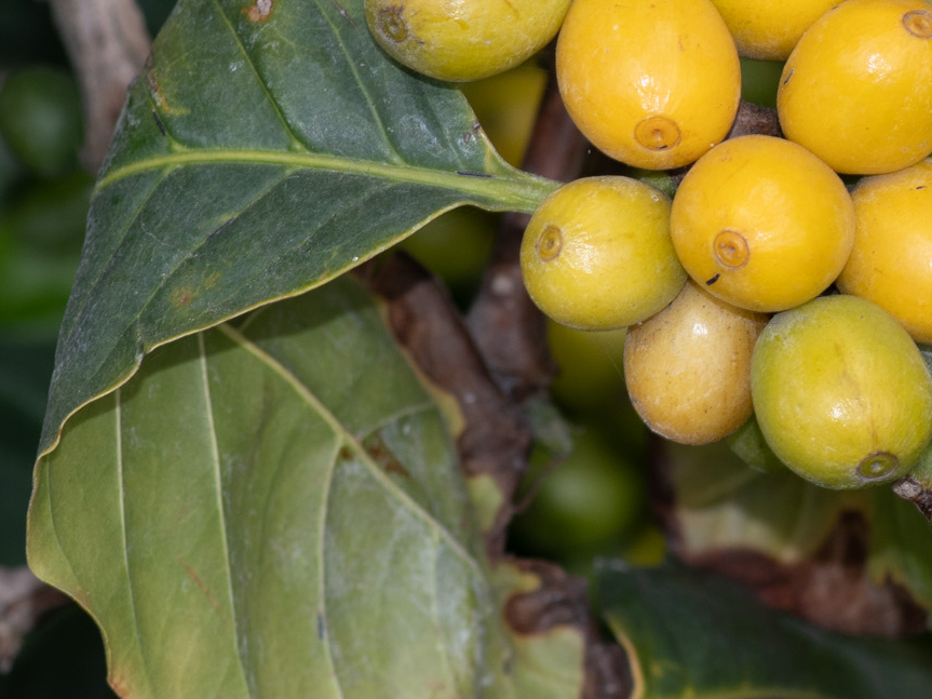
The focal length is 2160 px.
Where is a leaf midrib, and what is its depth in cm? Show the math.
Location: (346, 166)
Edge pixels: (109, 171), (554, 185)
Span in pixels = √((554 − 109)² + (185 − 171)²) = 445 px
Real span ≈ 3.3 cm
Depth = focal length × real span ÷ span in pixels = 2160 × 3.3 ÷ 445 = 16.0 cm
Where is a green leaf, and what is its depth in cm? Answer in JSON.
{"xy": [260, 156], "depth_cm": 16.3}
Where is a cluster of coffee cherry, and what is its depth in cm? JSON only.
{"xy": [649, 55], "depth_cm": 14.8}
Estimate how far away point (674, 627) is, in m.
0.189
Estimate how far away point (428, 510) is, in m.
0.182
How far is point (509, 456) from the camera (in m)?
0.192
